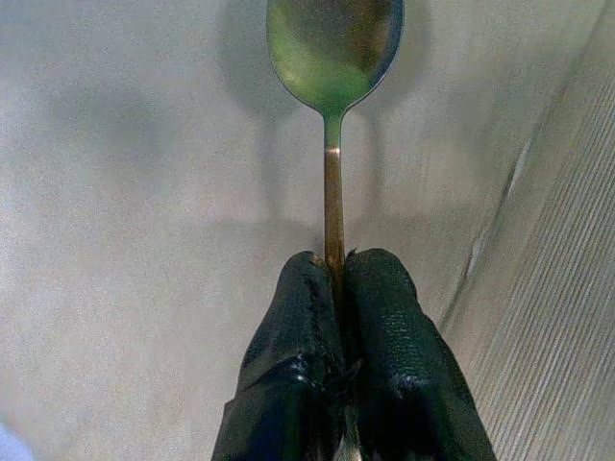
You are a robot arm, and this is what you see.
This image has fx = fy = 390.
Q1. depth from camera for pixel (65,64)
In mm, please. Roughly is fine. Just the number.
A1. 173

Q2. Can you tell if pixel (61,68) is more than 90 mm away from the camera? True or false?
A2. True

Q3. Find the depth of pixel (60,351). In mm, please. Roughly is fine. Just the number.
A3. 135

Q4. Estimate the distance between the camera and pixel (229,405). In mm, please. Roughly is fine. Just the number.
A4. 63

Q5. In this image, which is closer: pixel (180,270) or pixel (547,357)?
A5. pixel (547,357)

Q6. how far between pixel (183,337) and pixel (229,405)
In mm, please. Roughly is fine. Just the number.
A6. 74

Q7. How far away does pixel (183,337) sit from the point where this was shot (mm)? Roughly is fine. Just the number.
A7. 131

